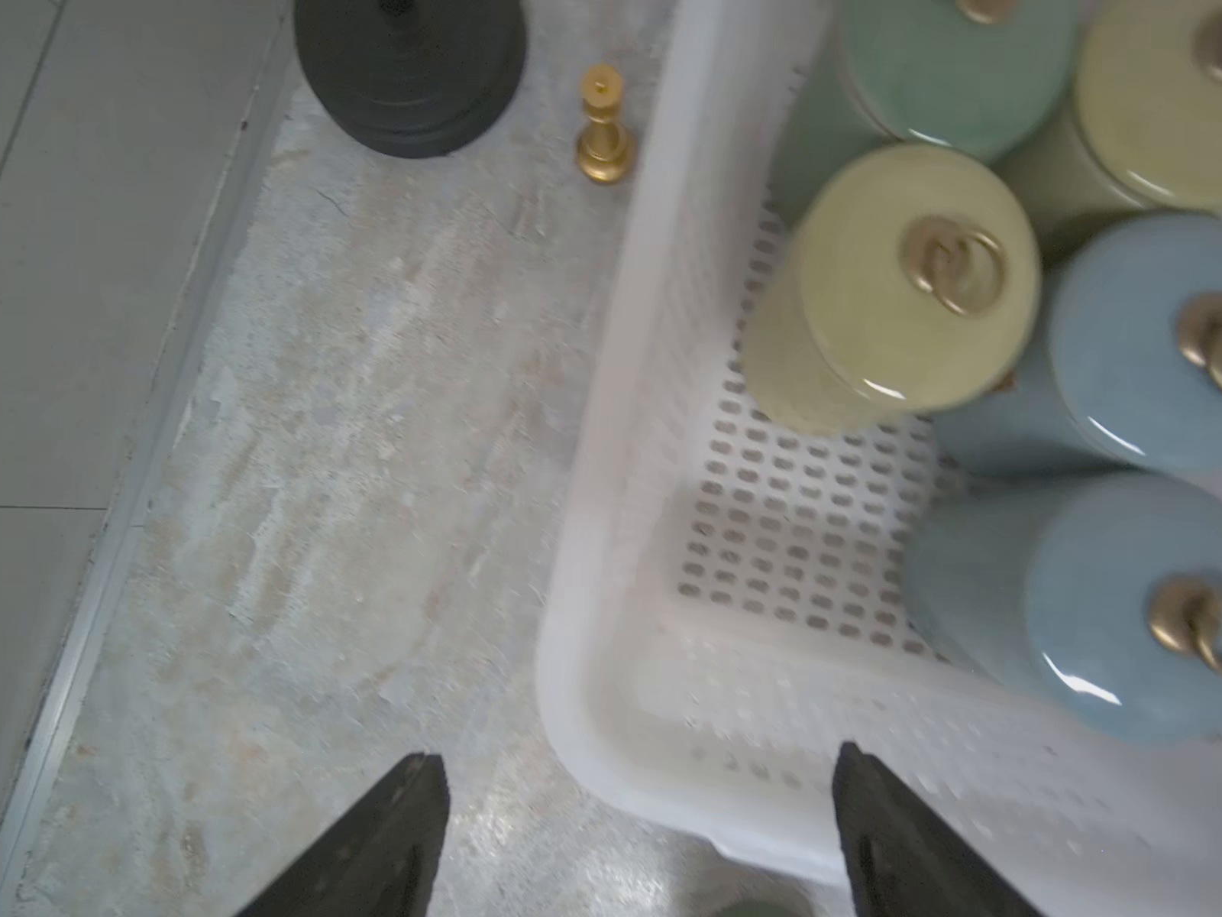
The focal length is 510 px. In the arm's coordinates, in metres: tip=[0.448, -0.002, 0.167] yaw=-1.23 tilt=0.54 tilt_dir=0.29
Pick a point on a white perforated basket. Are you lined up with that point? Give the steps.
White perforated basket: pixel (731, 651)
Going straight down, the gripper lands at: (635, 611)
Error right in the picture ≈ 0.045 m
Error up in the picture ≈ -0.017 m
Picture right, in the arm's axes = (cos(yaw), sin(yaw)) = (cos(-1.23), sin(-1.23)) = (0.334, -0.942)
Picture up, in the arm's axes = (-sin(yaw), cos(yaw)) = (0.942, 0.334)
Move = error right × picture right + error up × picture up = 0.045 × (0.334, -0.942) + (-0.017) × (0.942, 0.334) = (-0.001, -0.048) m
New position = tip + move = (0.448, -0.002) + (-0.001, -0.048) = (0.447, -0.050) m
Length of the move = √((-0.001)² + (-0.048)²) = 0.048 m
Lined up (within 0.02 m)? 0.048 ≥ 0.02, so no
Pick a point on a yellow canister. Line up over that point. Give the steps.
Yellow canister: pixel (893, 316)
Going straight down, the gripper lands at: (635, 611)
Error right in the picture ≈ 0.080 m
Error up in the picture ≈ 0.100 m
Picture right, in the arm's axes = (cos(yaw), sin(yaw)) = (cos(-1.23), sin(-1.23)) = (0.334, -0.942)
Picture up, in the arm's axes = (-sin(yaw), cos(yaw)) = (0.942, 0.334)
Move = error right × picture right + error up × picture up = 0.080 × (0.334, -0.942) + 0.100 × (0.942, 0.334) = (0.121, -0.042) m
New position = tip + move = (0.448, -0.002) + (0.121, -0.042) = (0.569, -0.044) m
Length of the move = √(0.121² + (-0.042)²) = 0.128 m
Already lined up (within 0.02 m)? 0.128 ≥ 0.02, so no
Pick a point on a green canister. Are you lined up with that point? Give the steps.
Green canister: pixel (939, 71)
Going straight down, the gripper lands at: (635, 611)
Error right in the picture ≈ 0.097 m
Error up in the picture ≈ 0.175 m
Picture right, in the arm's axes = (cos(yaw), sin(yaw)) = (cos(-1.23), sin(-1.23)) = (0.334, -0.942)
Picture up, in the arm's axes = (-sin(yaw), cos(yaw)) = (0.942, 0.334)
Move = error right × picture right + error up × picture up = 0.097 × (0.334, -0.942) + 0.175 × (0.942, 0.334) = (0.197, -0.033) m
New position = tip + move = (0.448, -0.002) + (0.197, -0.033) = (0.645, -0.035) m
Length of the move = √(0.197² + (-0.033)²) = 0.200 m
Lined up (within 0.02 m)? 0.200 ≥ 0.02, so no
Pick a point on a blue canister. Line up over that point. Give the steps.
Blue canister: pixel (1163, 371)
Going straight down, the gripper lands at: (635, 611)
Error right in the picture ≈ 0.164 m
Error up in the picture ≈ 0.084 m
Picture right, in the arm's axes = (cos(yaw), sin(yaw)) = (cos(-1.23), sin(-1.23)) = (0.334, -0.942)
Picture up, in the arm's axes = (-sin(yaw), cos(yaw)) = (0.942, 0.334)
Move = error right × picture right + error up × picture up = 0.164 × (0.334, -0.942) + 0.084 × (0.942, 0.334) = (0.134, -0.126) m
New position = tip + move = (0.448, -0.002) + (0.134, -0.126) = (0.582, -0.128) m
Length of the move = √(0.134² + (-0.126)²) = 0.184 m
Already lined up (within 0.02 m)? 0.184 ≥ 0.02, so no
